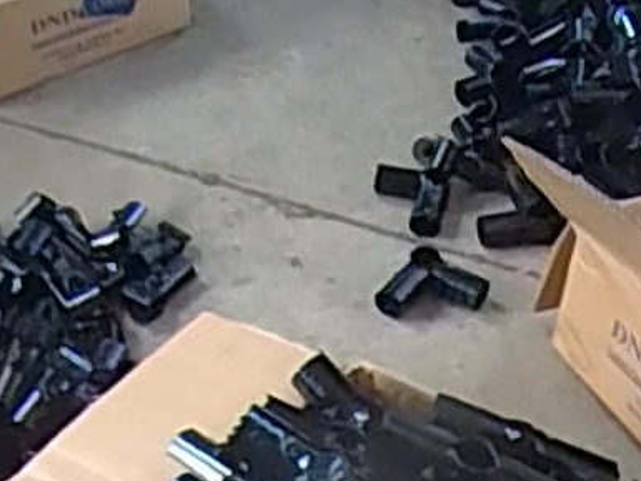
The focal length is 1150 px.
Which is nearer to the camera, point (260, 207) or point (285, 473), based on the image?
point (285, 473)

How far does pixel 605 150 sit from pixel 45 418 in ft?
1.993

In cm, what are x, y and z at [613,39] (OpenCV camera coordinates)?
(32.1, -22.1, 127.1)

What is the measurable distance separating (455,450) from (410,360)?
0.317 metres

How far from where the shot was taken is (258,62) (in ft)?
4.655

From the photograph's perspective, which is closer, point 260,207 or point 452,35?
point 260,207

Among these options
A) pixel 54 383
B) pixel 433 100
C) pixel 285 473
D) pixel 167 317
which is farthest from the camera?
pixel 433 100

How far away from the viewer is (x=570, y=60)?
1.285 metres

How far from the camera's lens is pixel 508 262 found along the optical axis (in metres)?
1.182

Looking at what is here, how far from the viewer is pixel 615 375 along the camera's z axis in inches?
38.34

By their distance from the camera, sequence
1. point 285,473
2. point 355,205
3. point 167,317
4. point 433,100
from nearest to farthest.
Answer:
point 285,473 → point 167,317 → point 355,205 → point 433,100

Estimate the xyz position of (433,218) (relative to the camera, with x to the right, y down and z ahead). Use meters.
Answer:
(0.118, -0.023, 1.205)

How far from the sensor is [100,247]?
112.2 cm

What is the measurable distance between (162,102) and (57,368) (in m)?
0.474

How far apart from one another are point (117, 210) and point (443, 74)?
0.471 m

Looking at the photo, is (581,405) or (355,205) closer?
(581,405)

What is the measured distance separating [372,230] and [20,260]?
358mm

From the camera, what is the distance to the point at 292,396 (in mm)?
828

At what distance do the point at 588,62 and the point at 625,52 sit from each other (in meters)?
0.041

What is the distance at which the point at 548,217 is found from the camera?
3.828 feet

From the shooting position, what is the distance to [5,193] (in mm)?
1218

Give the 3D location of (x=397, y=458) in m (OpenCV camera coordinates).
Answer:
(0.052, 0.147, 0.785)

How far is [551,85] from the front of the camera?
1278 mm
